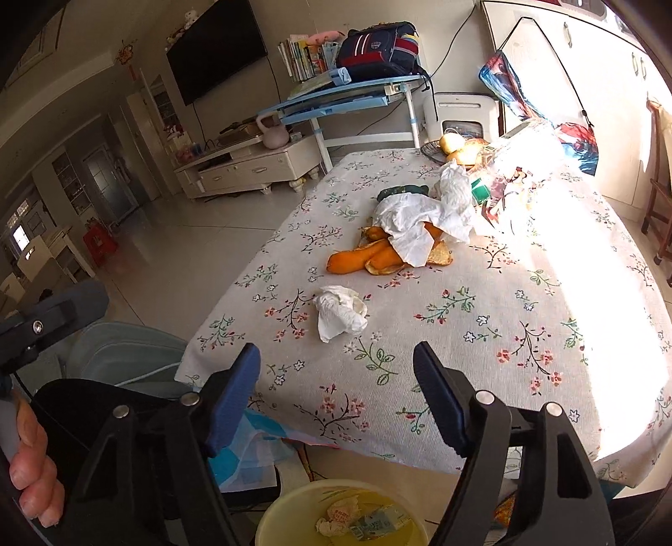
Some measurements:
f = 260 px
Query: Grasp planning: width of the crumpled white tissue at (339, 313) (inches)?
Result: 1.5
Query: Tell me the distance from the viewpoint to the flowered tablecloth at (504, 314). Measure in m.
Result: 0.167
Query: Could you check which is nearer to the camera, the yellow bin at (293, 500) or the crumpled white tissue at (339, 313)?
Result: crumpled white tissue
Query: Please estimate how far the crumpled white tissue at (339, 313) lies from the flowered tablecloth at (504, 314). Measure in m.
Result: 0.127
